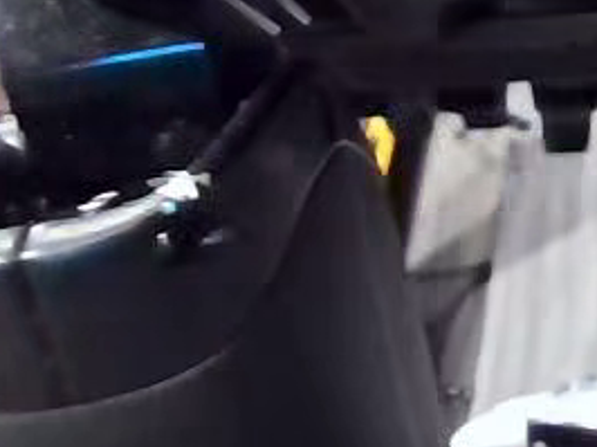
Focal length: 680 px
Input: What depth does the camera see the spot at (10, 111) at, in m? Digits only.
Output: 0.074
Input: camera to the spot at (10, 129) distance pls
Use m. Digits only.
Output: 0.073
Input: what depth is the spot at (416, 394) at
Use m. Digits only.
Output: 0.081
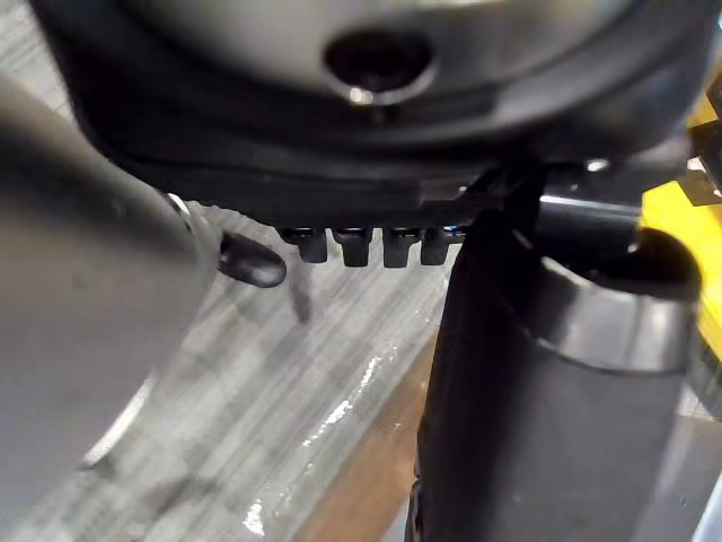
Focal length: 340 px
Input: What depth does the camera see the spot at (285, 454) at, in m? Digits only.
Output: 0.639
Input: camera to the spot at (251, 191) distance pls
Use m. Digits only.
Output: 0.067
Input: what depth is the spot at (278, 469) at
Use m. Digits only.
Output: 0.637
